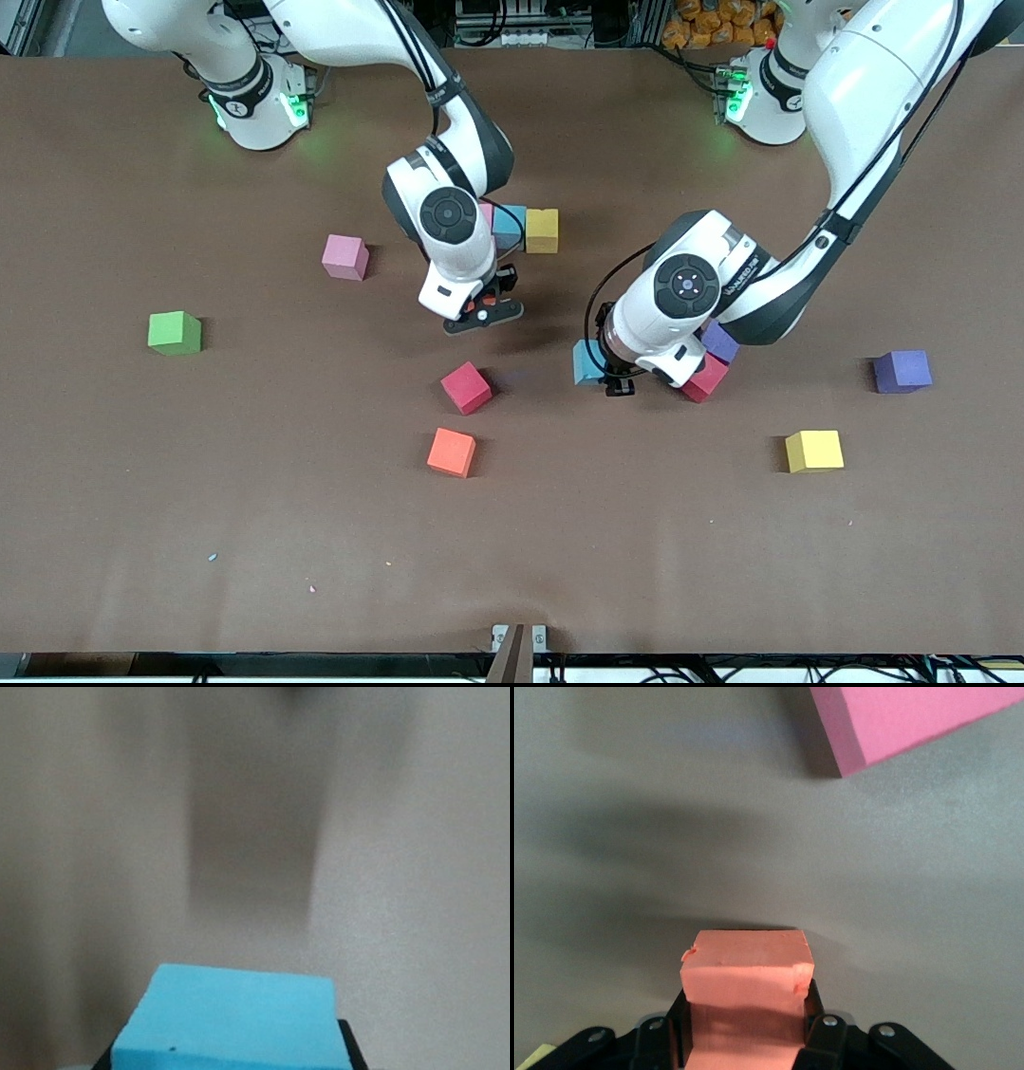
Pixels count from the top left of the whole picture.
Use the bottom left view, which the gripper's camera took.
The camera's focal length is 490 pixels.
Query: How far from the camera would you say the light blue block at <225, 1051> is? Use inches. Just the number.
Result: 4.8
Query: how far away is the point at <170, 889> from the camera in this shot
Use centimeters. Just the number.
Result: 26.2
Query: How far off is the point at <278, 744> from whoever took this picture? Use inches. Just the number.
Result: 9.2
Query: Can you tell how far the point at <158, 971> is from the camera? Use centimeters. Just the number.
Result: 16.8
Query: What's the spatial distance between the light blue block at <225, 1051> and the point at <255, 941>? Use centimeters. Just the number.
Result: 14.3
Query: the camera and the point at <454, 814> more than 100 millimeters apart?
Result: Yes
